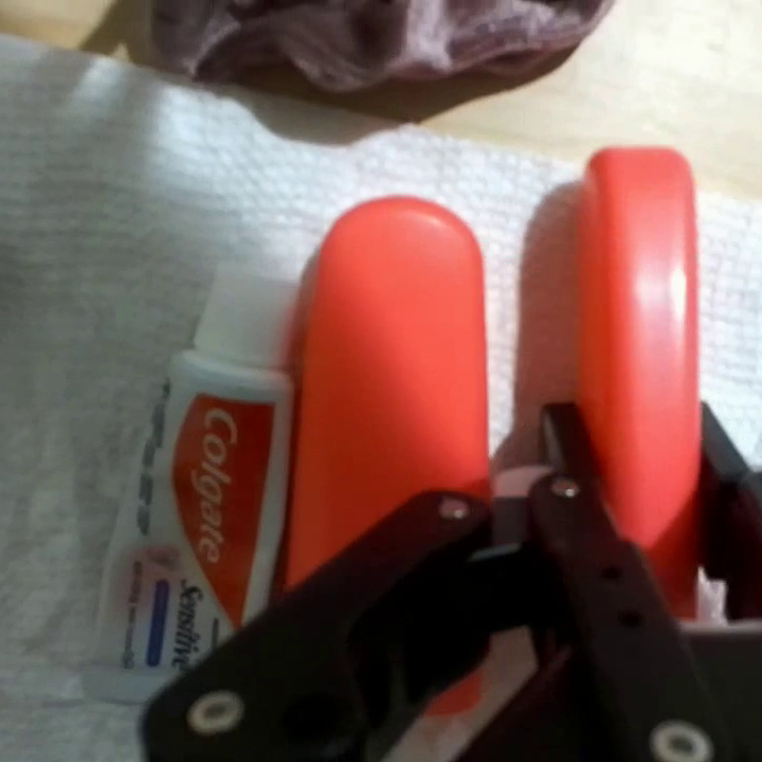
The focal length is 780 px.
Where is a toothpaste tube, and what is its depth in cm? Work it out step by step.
Position in the image: (204, 506)
Edge pixels: (133, 475), (284, 510)
Span in pixels = √((284 - 133)² + (510 - 475)²) = 155 px
Real span ≈ 3.3 cm
Distance from the camera = focal length × real span / span in pixels = 780 × 3.3 / 155 = 16.6 cm
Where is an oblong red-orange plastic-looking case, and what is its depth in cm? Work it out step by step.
Position in the image: (392, 411)
Edge pixels: (299, 388), (487, 403)
Span in pixels = √((487 - 299)² + (403 - 388)²) = 189 px
Real span ≈ 3.7 cm
Distance from the camera = focal length × real span / span in pixels = 780 × 3.7 / 189 = 15.3 cm
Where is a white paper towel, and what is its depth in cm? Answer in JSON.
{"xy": [114, 178], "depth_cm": 17.0}
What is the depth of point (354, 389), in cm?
15.0
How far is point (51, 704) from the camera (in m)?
0.179
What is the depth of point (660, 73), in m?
0.179
